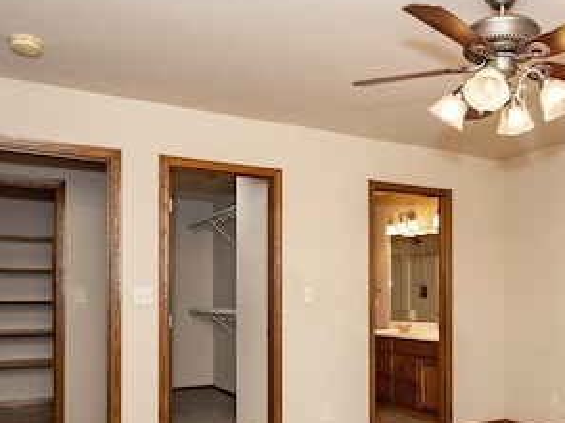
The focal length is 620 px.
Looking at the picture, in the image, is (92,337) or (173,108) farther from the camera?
(92,337)

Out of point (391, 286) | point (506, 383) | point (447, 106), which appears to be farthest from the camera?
point (391, 286)

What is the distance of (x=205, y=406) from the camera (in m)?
6.77

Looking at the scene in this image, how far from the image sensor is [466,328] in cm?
517

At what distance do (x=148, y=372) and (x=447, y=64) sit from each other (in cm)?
264

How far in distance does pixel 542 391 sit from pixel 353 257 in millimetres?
2023

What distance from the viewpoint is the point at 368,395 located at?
15.5 ft

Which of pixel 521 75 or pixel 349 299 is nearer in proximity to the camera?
pixel 521 75

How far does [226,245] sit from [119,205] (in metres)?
4.01

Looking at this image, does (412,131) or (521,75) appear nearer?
(521,75)

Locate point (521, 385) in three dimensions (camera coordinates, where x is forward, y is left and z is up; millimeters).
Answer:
(5085, -2122, -1543)

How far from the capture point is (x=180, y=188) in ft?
23.9

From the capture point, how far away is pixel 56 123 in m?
4.12

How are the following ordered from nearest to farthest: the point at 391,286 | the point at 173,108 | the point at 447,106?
the point at 447,106
the point at 173,108
the point at 391,286

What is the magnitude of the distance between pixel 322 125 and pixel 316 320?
145 cm

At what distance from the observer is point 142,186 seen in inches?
167

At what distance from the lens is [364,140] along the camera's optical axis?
4.97 meters

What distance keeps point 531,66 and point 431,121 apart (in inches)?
80.4

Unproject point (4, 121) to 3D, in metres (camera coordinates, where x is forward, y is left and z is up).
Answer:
(4.01, 1.56, 0.49)

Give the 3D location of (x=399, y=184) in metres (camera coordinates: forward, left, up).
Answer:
(5.03, -0.97, 0.22)

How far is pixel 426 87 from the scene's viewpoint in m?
3.70

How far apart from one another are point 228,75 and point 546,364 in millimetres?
3412

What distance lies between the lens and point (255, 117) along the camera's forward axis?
457 cm
